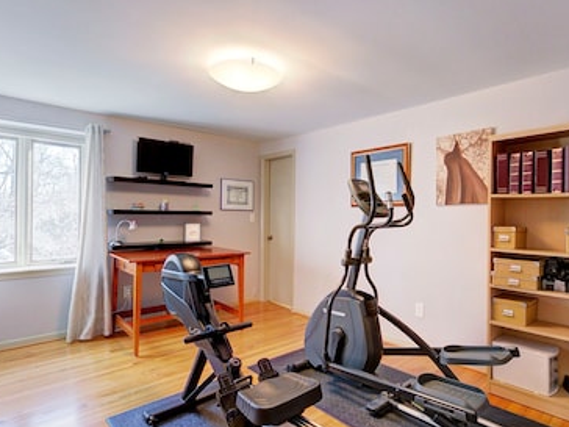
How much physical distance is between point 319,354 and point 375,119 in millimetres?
2314

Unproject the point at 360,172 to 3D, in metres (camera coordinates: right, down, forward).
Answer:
(0.81, -0.42, 3.74)

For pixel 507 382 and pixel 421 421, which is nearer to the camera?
pixel 421 421

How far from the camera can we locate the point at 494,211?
247 centimetres

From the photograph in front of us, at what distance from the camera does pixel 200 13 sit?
1.85m

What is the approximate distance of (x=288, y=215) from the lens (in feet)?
15.5

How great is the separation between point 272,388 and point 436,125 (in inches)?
100

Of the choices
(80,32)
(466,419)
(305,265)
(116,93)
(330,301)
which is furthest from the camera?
(305,265)

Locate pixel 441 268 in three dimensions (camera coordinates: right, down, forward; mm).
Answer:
(1368, 472, 3051)

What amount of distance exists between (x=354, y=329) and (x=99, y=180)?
2808mm

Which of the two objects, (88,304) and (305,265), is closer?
(88,304)

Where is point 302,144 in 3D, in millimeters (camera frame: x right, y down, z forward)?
(243, -839, 4439)

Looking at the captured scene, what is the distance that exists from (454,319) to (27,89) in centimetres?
400

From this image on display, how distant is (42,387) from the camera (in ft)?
8.59

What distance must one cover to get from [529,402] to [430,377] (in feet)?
2.40

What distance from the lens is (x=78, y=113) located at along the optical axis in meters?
3.68

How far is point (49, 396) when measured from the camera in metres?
2.49

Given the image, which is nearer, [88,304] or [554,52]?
[554,52]

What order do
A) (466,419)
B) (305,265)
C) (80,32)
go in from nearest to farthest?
(466,419) → (80,32) → (305,265)

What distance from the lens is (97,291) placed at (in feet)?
11.8

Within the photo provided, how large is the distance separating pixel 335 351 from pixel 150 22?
226 cm

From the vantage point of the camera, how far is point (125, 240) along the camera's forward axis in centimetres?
397

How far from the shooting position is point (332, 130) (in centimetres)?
407
